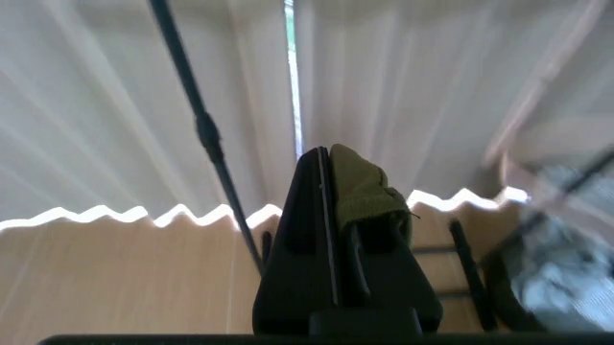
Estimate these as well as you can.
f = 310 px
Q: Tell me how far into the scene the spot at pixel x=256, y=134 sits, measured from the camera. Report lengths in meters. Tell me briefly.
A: Approximately 0.933 meters.
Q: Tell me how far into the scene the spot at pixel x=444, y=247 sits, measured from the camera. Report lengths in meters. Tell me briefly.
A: Approximately 1.151 meters.
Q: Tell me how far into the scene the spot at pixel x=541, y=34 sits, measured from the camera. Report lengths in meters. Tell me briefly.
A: Approximately 0.669 meters.
